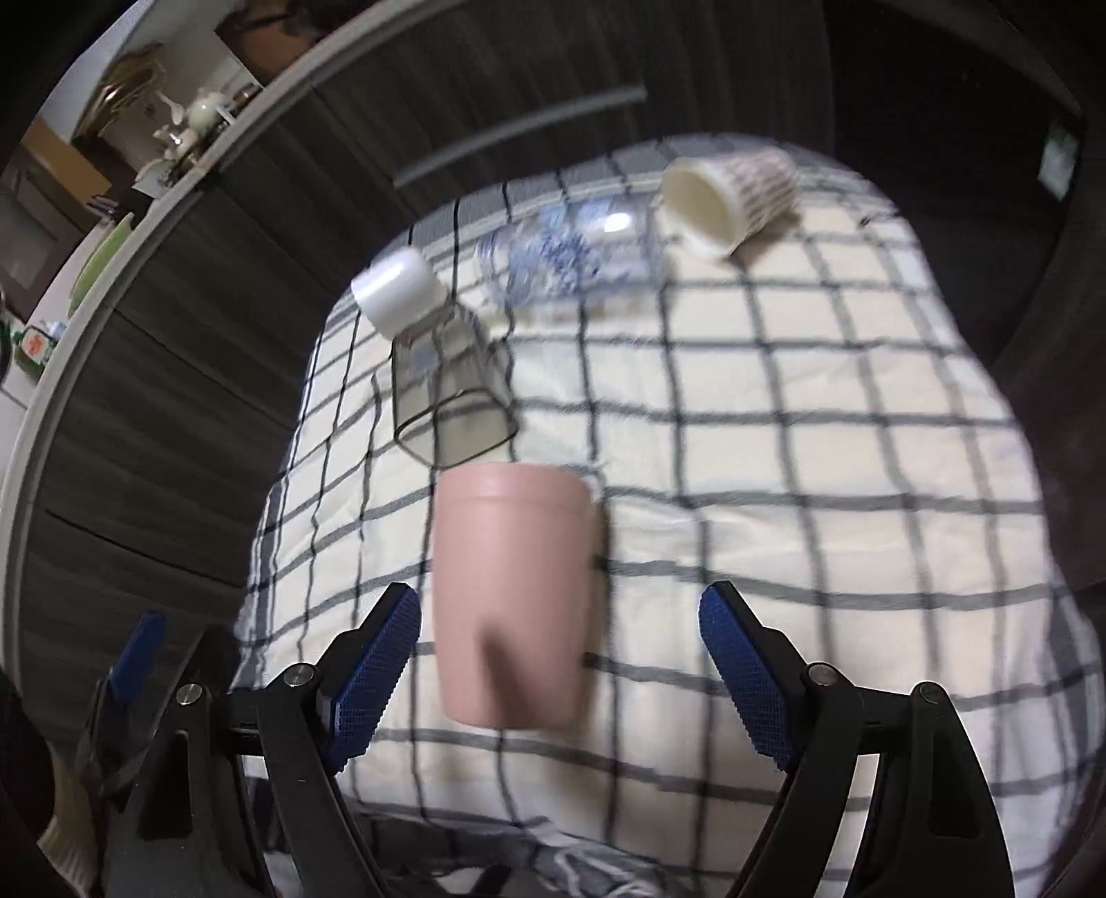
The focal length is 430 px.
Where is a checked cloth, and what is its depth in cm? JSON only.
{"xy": [785, 422], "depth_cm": 20.6}
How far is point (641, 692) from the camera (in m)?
0.181
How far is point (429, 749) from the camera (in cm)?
20.2
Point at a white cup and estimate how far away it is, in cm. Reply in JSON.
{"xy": [719, 201], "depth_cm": 21.8}
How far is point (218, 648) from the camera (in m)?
0.098
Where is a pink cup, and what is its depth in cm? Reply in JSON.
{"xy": [512, 528], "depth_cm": 16.6}
